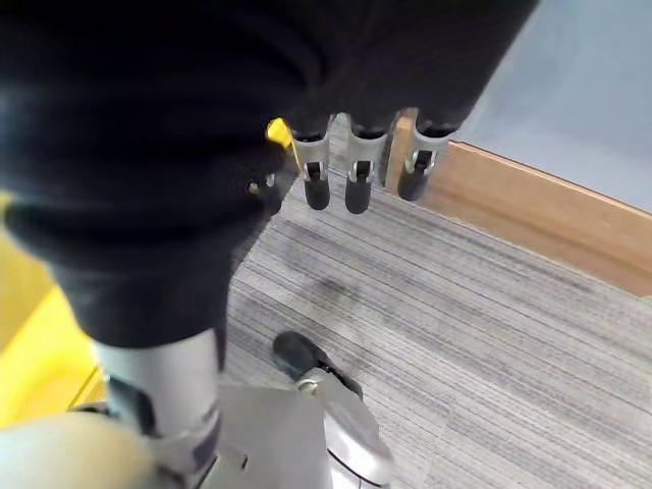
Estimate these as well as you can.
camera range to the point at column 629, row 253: 46 cm
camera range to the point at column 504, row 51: 7 cm
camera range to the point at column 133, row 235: 5 cm
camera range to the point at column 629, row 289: 53 cm
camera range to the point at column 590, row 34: 26 cm
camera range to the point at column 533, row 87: 33 cm
